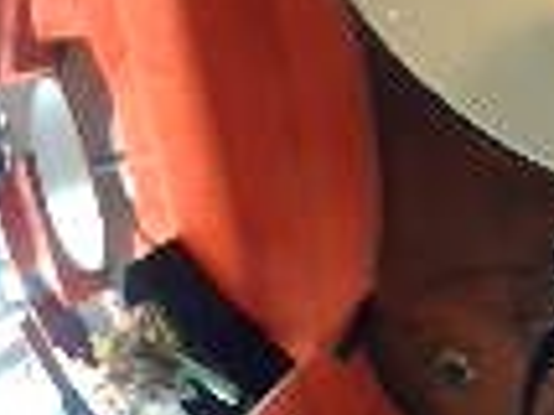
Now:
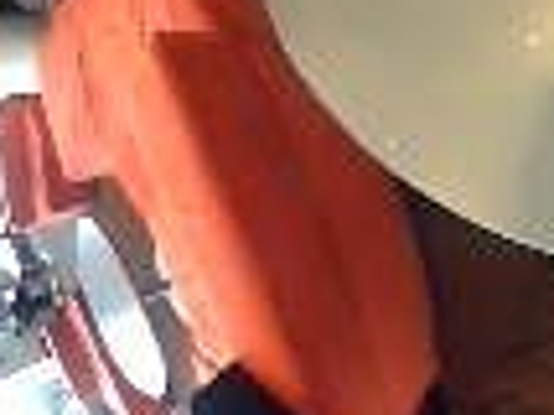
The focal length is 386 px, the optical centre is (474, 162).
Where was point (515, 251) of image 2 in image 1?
[474, 180]
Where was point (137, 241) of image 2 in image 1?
[97, 109]
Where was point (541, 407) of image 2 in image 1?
[468, 338]
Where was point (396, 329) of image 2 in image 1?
[343, 233]
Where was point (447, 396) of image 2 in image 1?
[379, 312]
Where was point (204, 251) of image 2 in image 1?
[165, 121]
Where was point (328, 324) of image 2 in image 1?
[278, 213]
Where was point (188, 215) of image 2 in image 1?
[156, 82]
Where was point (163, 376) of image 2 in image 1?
[100, 252]
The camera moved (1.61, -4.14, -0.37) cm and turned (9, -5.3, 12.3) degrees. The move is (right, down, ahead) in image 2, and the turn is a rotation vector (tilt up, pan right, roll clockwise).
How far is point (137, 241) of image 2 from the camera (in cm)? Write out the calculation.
Match in image 1: (97, 109)
Lens distortion: too large to triangulate
Estimated depth ≈ 134.9 cm
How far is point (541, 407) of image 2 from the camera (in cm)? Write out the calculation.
Match in image 1: (468, 338)
Lens distortion: too large to triangulate
Estimated depth ≈ 113.9 cm
